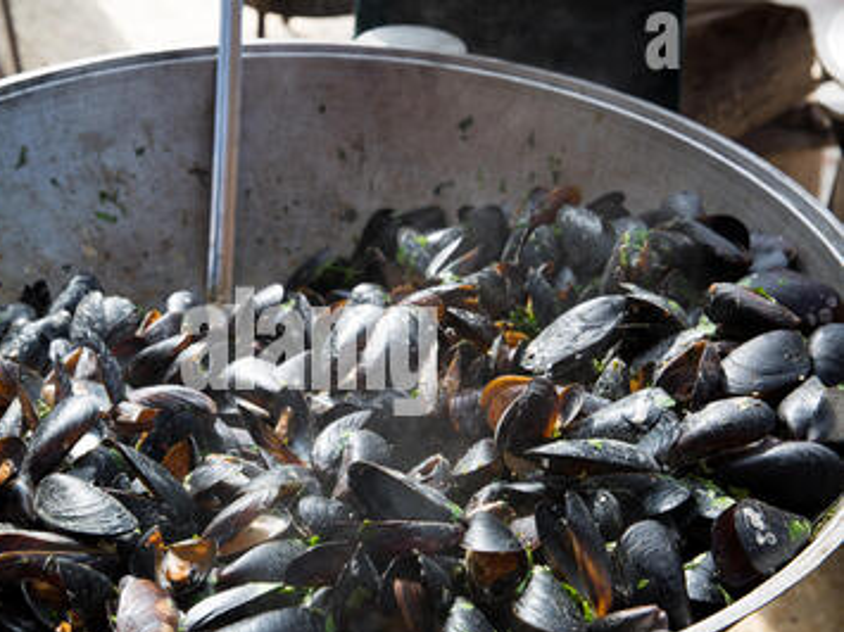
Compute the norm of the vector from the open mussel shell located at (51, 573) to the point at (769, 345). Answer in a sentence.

The segment joining the open mussel shell located at (51, 573) and the point at (769, 345) has a length of 15.1 inches.

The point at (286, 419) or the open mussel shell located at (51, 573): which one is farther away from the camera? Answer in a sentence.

Between the point at (286, 419) and the open mussel shell located at (51, 573), the more distant from the lens is the point at (286, 419).

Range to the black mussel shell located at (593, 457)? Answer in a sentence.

The camera is separated from the black mussel shell located at (593, 457) by 28.5 inches.

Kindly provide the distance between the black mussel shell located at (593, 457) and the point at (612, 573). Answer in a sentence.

Going straight from the black mussel shell located at (593, 457) to the point at (612, 573) covers 2.2 inches.

